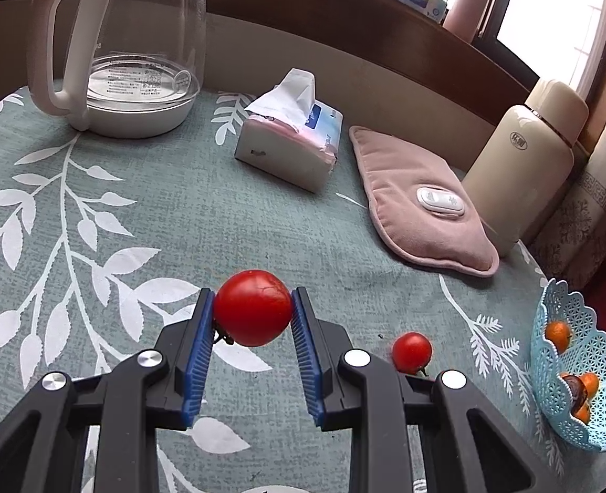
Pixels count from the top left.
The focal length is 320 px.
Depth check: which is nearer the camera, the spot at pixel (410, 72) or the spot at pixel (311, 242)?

The spot at pixel (311, 242).

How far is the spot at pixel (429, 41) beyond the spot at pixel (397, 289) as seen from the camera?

Roughly 0.169 metres.

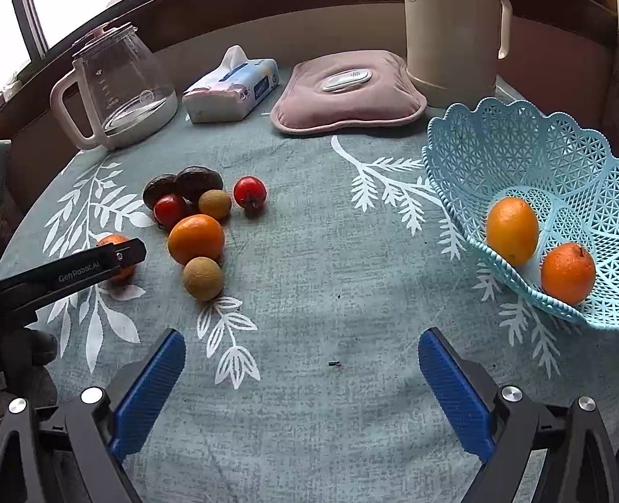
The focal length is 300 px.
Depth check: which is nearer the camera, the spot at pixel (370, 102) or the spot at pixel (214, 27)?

The spot at pixel (370, 102).

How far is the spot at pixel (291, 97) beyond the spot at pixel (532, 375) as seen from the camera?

Roughly 0.198 metres.

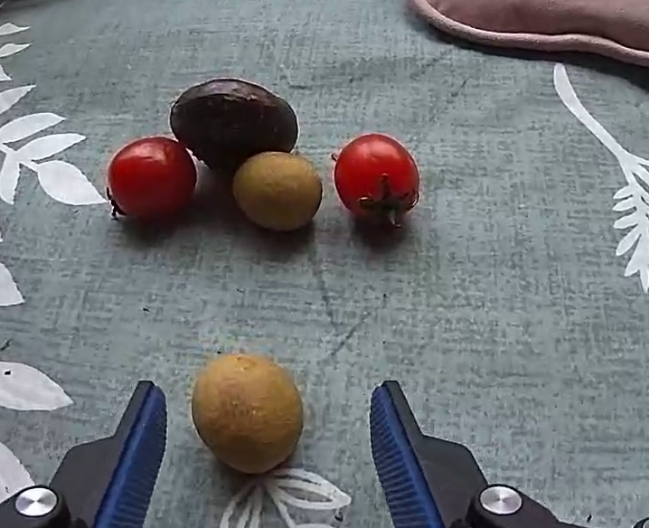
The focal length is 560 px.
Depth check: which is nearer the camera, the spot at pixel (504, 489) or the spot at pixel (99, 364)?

The spot at pixel (504, 489).

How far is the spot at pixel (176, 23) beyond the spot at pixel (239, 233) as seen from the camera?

Roughly 0.073 metres.

